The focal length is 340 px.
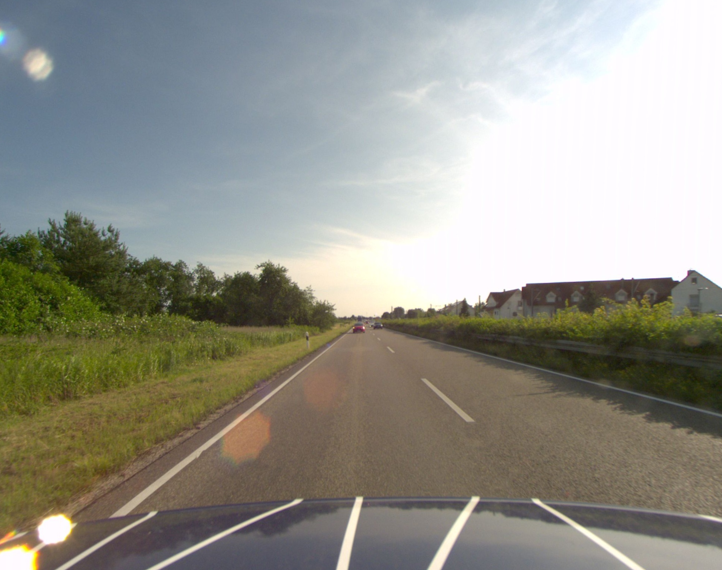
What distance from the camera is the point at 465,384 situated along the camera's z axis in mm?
8544

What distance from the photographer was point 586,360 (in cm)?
1017

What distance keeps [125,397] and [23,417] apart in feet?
6.53

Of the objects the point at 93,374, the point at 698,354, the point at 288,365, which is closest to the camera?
the point at 698,354

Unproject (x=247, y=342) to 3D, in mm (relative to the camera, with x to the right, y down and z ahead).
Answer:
(-7021, 3573, 20805)

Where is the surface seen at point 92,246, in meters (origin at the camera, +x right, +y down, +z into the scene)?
(-20.51, -2.85, 26.69)

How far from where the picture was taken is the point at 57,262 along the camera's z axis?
80.3 feet

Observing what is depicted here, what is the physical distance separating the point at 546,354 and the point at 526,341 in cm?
139

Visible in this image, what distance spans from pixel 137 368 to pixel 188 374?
213 centimetres

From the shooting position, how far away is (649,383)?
21.7ft

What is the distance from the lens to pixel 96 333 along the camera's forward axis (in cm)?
1757

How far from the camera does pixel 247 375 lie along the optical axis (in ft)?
35.7

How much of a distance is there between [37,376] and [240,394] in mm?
4343

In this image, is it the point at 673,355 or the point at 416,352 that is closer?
the point at 673,355

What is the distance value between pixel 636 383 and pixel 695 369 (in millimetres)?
948

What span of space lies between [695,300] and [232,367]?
204ft

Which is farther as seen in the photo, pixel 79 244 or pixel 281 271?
pixel 281 271

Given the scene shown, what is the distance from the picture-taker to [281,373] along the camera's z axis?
1151 cm

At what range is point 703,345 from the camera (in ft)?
20.6

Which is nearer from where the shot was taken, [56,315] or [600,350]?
[600,350]

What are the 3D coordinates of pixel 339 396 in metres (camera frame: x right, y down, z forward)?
(-0.50, 2.55, 7.59)

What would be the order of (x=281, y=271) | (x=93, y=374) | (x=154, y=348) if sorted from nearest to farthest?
(x=93, y=374) → (x=154, y=348) → (x=281, y=271)

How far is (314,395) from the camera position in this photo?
25.6 feet
